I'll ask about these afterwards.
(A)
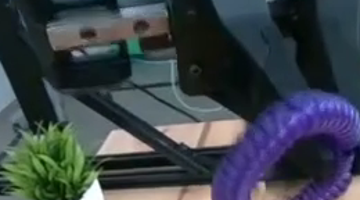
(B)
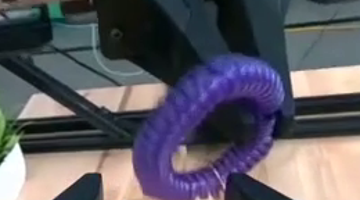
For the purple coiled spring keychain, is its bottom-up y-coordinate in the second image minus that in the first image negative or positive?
Positive
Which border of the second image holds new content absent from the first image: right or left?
Right
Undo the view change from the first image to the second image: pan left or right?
Left
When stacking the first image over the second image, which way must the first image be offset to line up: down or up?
Up
